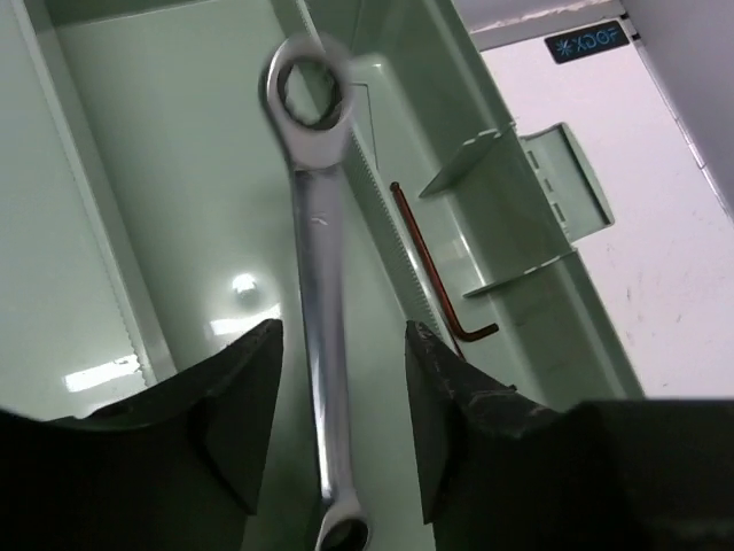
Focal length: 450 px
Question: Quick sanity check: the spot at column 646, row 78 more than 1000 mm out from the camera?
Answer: no

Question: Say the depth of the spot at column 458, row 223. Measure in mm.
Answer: 416 mm

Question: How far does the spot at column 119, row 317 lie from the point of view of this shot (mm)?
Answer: 171 mm

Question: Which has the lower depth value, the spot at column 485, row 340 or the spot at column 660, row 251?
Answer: the spot at column 485, row 340

